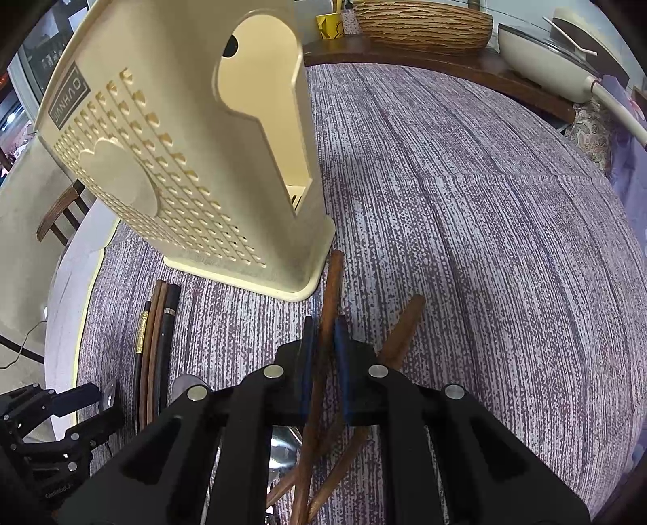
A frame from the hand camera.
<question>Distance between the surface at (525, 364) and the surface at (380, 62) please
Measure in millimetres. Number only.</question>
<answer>593</answer>
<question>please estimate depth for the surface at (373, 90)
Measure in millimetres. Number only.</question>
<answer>274</answer>
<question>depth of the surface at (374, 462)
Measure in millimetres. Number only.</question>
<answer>89</answer>
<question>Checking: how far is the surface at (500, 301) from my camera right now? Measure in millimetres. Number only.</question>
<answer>118</answer>
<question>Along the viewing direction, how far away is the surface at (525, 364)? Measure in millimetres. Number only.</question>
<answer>96</answer>
